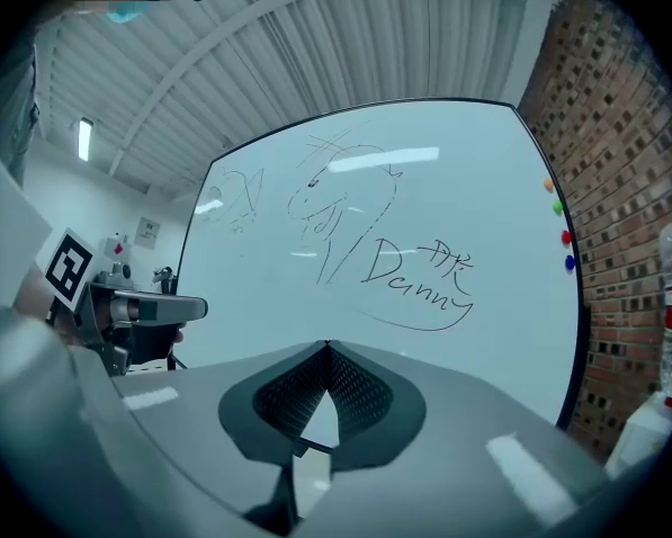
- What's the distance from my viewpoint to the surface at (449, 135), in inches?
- around 11.5 in
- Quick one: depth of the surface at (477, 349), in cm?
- around 22.5 cm
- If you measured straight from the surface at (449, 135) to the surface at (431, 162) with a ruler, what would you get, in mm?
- around 107 mm
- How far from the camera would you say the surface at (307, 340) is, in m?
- around 0.320 m
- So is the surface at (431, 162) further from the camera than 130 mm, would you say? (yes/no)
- yes
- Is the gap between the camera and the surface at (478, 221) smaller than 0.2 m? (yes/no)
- no
